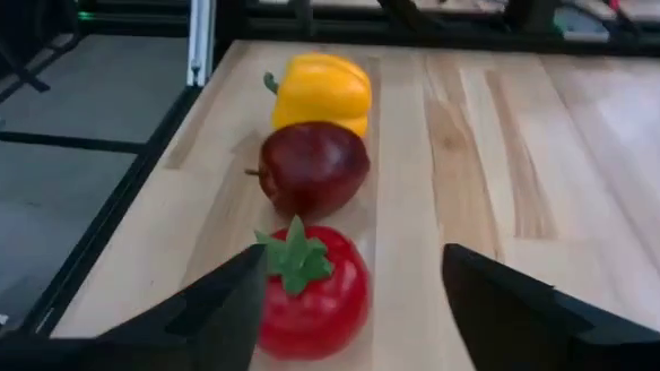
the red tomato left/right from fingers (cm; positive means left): 1.7
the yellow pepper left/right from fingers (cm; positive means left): 1.5
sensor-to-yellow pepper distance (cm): 27.3
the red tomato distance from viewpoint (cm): 16.2
